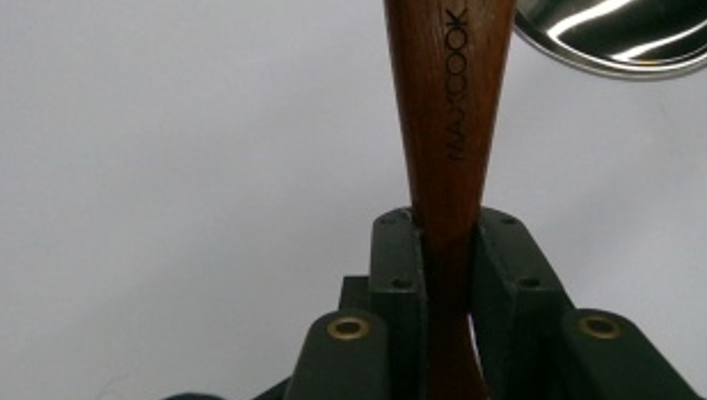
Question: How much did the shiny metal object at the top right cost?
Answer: I can't tell its price from the photo.

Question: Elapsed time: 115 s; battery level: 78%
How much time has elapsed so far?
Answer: 115 seconds

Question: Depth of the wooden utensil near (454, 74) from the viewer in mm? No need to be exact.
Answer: 76 millimeters.

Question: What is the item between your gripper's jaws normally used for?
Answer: Probably cooking or preparing food

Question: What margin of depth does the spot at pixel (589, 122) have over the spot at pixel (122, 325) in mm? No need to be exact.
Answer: 34 millimeters.

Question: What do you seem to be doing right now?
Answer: I seem to be holding a brown wooden utensil in my gripper, near a shiny metal object.

